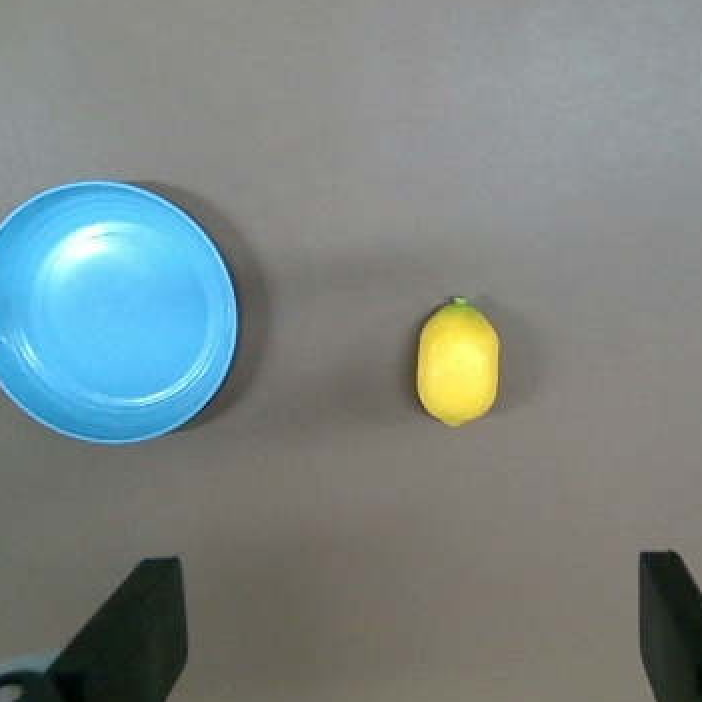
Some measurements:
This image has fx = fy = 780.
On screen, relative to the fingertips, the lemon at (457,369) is higher.
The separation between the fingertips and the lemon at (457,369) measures 14.7in.
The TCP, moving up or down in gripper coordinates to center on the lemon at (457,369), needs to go 1.7in down.
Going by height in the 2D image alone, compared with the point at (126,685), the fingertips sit higher.
